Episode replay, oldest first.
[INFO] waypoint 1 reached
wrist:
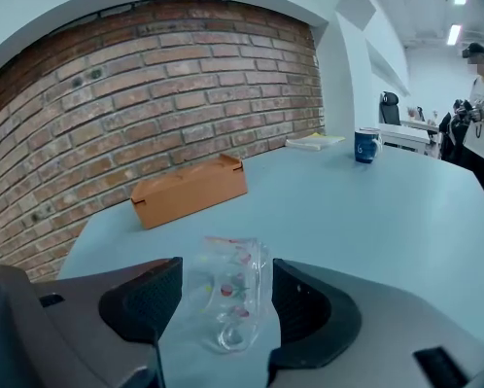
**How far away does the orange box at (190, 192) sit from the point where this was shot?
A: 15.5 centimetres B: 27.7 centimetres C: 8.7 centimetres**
B

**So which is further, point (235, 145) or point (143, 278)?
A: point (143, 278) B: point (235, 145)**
B

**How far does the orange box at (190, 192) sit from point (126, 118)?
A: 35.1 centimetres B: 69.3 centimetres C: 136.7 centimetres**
A

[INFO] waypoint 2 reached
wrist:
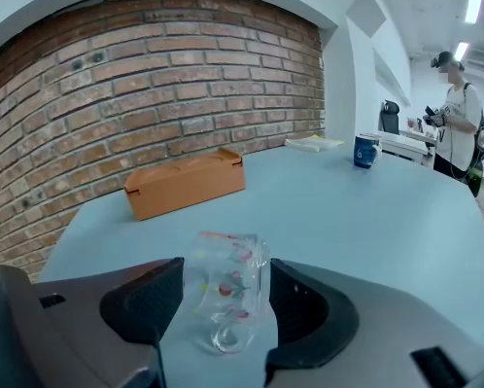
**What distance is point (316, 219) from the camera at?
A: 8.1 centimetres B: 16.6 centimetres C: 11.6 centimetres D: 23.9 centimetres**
D

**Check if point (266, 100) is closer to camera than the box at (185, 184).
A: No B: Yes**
A

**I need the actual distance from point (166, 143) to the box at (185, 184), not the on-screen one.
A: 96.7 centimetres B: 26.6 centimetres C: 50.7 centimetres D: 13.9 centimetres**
B

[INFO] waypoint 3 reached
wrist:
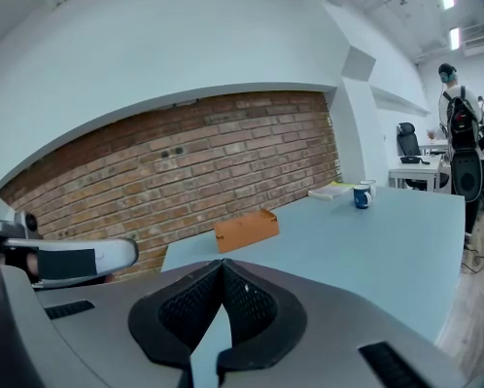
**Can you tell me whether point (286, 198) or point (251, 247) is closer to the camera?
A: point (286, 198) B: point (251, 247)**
B

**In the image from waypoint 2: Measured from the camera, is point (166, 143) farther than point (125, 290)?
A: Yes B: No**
A

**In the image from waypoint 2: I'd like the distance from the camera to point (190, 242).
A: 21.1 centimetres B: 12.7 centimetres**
A

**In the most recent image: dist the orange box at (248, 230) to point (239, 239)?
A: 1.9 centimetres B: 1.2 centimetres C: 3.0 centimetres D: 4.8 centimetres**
D

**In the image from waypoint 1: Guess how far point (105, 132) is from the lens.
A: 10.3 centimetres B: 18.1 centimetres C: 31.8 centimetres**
C

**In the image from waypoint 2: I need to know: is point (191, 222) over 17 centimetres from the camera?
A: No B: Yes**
B

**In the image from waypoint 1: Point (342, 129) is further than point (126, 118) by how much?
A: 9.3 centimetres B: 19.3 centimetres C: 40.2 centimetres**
C

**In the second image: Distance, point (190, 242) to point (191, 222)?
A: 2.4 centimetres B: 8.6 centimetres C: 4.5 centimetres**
C

